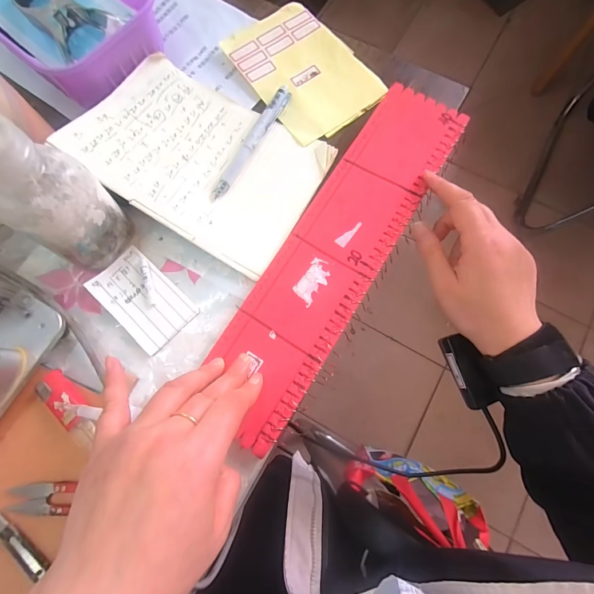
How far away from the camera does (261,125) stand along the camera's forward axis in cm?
31.5

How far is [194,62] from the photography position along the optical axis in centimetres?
34.8

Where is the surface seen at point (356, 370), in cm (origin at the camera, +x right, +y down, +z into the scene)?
(17.1, 21.1, 95.7)

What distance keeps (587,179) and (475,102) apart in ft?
1.406

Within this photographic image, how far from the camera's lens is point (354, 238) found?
0.289 m

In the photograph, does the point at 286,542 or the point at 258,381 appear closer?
the point at 258,381

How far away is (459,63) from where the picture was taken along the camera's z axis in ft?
3.892

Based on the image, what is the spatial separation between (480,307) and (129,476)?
261mm

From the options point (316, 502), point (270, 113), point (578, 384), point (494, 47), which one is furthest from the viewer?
point (494, 47)

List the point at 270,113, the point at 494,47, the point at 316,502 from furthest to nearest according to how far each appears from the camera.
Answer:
1. the point at 494,47
2. the point at 316,502
3. the point at 270,113

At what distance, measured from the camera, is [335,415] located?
3.052 feet

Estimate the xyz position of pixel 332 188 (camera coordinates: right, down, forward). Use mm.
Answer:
(31, -97, 299)

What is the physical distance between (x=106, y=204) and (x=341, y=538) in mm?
391

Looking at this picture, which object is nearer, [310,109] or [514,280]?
[514,280]

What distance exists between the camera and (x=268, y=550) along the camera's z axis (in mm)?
335

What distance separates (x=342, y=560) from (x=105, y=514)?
0.901 ft

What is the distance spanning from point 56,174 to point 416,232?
273 millimetres

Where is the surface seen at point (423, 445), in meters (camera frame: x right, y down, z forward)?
(0.336, 0.395, 0.890)

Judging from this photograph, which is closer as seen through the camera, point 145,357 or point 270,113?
point 145,357

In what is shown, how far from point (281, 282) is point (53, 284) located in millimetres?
206

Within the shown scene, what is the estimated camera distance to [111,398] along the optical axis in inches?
8.73

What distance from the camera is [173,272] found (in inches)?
11.68

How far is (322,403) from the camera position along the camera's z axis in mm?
930
